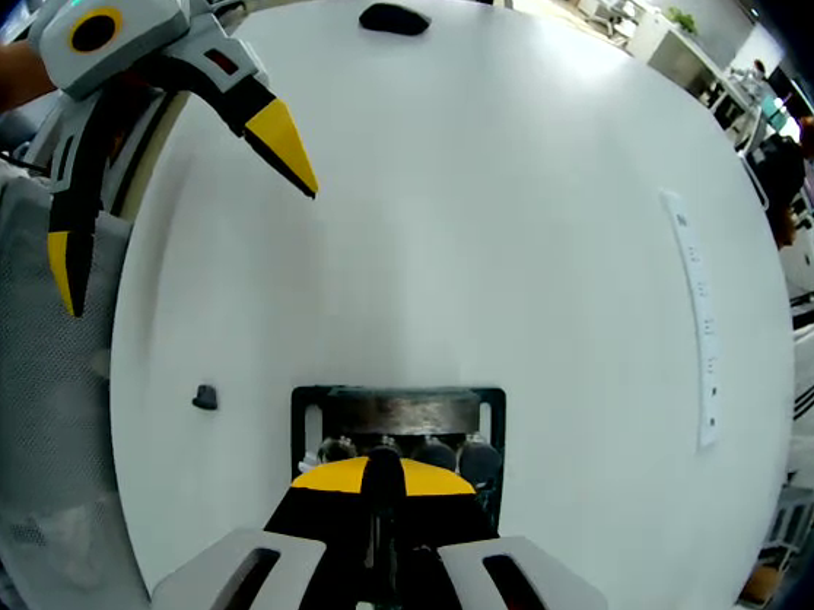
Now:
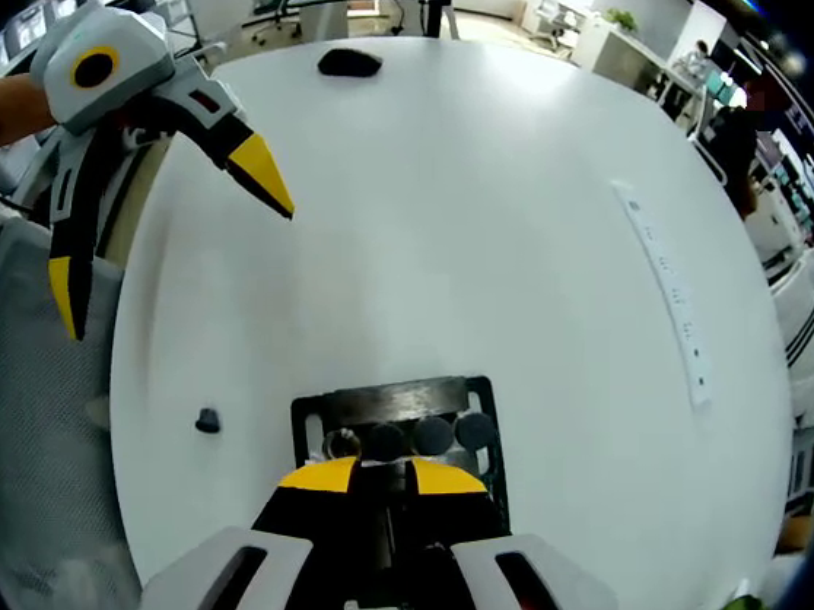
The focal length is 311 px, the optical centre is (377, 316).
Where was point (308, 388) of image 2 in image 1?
[312, 377]
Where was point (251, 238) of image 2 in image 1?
[268, 204]
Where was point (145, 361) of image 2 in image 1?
[148, 327]
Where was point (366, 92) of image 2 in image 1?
[410, 53]
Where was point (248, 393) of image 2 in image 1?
[251, 374]
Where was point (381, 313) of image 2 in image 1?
[400, 303]
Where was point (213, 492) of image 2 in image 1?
[208, 469]
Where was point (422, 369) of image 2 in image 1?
[438, 373]
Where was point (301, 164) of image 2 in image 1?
[330, 125]
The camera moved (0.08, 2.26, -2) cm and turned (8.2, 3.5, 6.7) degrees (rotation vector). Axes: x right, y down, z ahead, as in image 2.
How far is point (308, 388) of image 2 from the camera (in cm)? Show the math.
Match in image 1: (312, 377)
Lens distortion: small
Corrected for the turn = (312, 377) rotated by (-8.2, -3.5, -6.7) degrees = (299, 435)
Parallax in y = 435 - 388 = 47 px
Pixels from centre = 435 - 316 = 119 px
Depth = (focal length * move down - pixels from centre * move ahead) / parallax = (311 * 2.26 - 119 * (-2)) / 47 = (702.86 - (-238)) / 47 = 940.86 / 47 = 20.0 cm
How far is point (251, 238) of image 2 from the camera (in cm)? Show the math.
Match in image 1: (268, 204)
Lens distortion: too large to triangulate
Depth ≈ 25.0 cm
